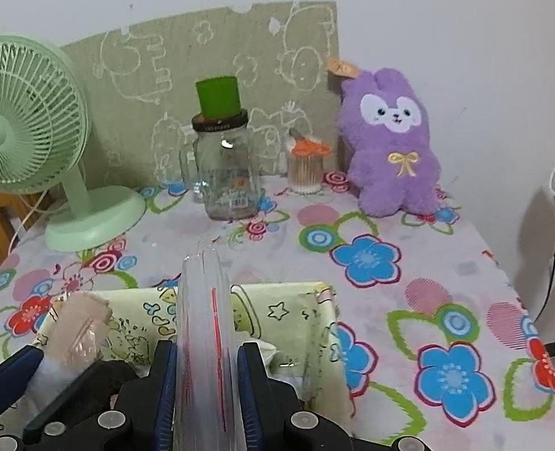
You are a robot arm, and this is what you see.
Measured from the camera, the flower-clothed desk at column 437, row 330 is 304 mm away.
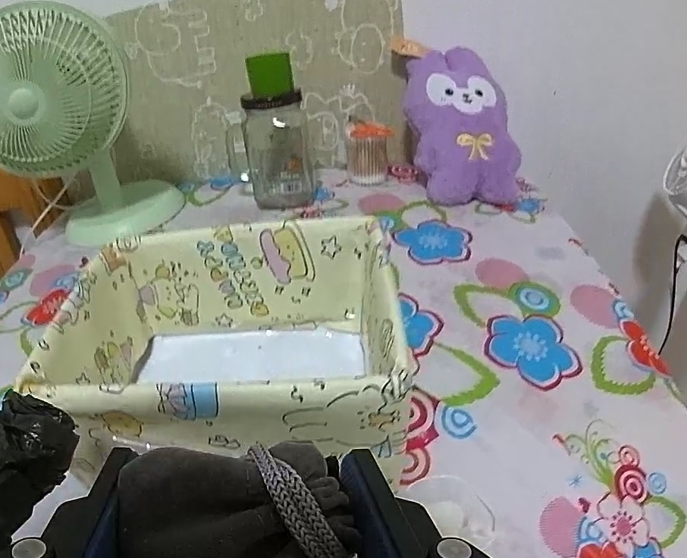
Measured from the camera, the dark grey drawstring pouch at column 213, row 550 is 80 mm away.
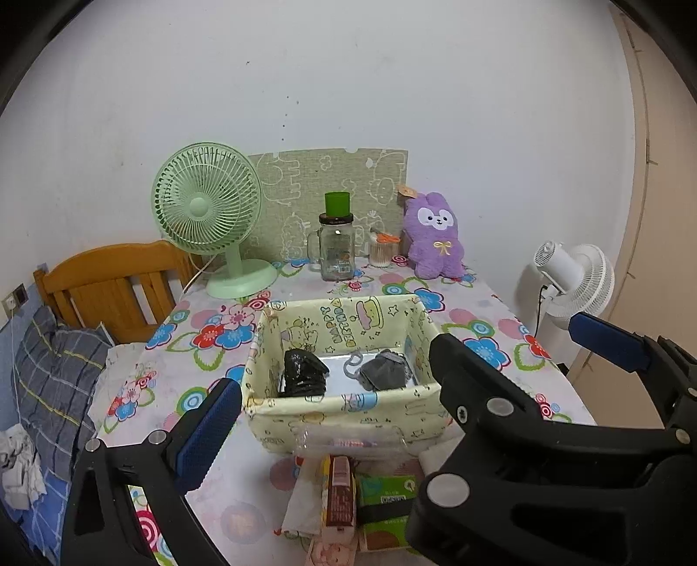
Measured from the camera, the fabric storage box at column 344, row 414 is 215 mm away.
